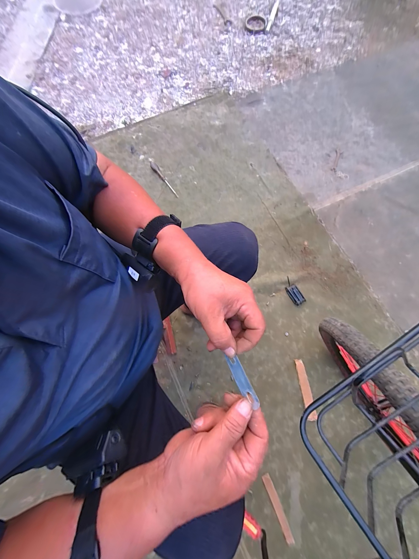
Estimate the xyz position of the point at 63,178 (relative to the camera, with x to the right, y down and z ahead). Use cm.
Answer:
(-16.1, -11.2, 22.8)

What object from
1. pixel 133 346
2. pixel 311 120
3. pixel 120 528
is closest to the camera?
pixel 120 528

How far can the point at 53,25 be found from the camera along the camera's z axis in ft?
4.740

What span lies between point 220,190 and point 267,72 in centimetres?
97.4

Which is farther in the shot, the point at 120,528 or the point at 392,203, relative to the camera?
the point at 392,203

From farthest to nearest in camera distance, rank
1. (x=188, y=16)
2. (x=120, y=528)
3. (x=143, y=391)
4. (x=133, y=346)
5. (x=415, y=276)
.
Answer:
(x=188, y=16)
(x=415, y=276)
(x=143, y=391)
(x=133, y=346)
(x=120, y=528)

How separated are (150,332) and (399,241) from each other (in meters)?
1.143

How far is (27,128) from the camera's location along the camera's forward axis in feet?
0.626

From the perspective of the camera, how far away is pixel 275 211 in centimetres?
99.0

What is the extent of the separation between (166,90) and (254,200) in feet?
3.098

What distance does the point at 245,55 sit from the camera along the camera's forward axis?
134.5 centimetres

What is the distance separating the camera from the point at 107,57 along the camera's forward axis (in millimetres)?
1370

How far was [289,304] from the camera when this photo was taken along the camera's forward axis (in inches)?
34.49

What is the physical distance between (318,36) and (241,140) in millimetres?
977

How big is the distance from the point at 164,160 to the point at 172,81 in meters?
0.660

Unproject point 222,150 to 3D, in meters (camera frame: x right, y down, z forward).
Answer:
(0.067, -0.694, 1.115)

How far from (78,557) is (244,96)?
1.735 meters

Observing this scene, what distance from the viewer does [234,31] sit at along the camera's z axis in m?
1.435

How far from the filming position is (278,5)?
4.880 ft

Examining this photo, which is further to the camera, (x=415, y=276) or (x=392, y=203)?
(x=392, y=203)

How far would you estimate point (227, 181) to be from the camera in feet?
3.441

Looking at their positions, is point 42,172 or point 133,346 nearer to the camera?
point 42,172

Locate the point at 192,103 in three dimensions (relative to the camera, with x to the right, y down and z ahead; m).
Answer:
(-0.101, -1.032, 1.215)
